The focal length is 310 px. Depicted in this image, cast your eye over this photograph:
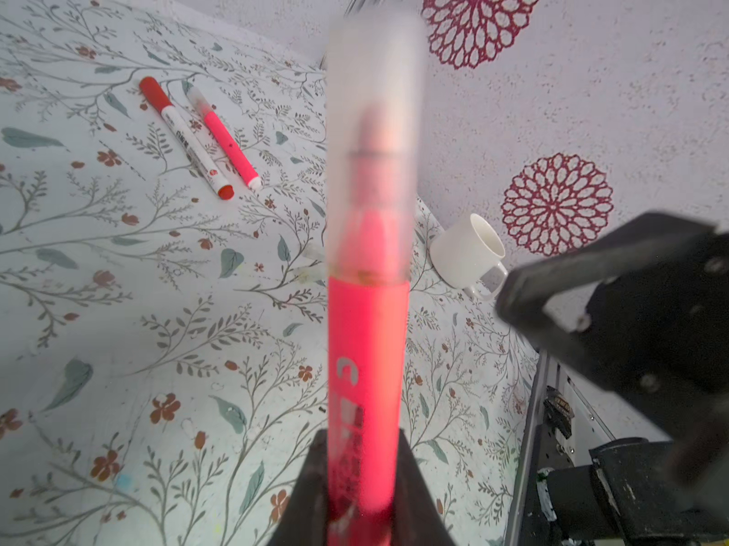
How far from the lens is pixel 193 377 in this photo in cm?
21.2

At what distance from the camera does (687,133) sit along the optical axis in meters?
0.446

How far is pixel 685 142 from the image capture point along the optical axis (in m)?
0.450

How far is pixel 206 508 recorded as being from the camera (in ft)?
0.597

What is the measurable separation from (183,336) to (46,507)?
10.1cm

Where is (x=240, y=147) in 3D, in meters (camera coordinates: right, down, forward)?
(-0.150, -0.142, 0.367)

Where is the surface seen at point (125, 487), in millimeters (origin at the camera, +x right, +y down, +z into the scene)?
(-129, 109, 166)

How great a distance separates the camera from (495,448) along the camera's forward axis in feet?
1.219

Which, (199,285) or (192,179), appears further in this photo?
(192,179)

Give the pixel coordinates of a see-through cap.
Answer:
(376, 118)

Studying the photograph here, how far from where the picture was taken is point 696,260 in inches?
4.26

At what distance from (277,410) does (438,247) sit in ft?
1.172

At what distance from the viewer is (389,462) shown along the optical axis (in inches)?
2.50

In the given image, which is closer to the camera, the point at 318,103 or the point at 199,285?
the point at 199,285

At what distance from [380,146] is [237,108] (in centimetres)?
43.8

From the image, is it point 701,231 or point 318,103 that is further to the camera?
point 318,103

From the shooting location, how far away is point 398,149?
4.6 centimetres

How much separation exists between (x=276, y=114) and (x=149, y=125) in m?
0.193
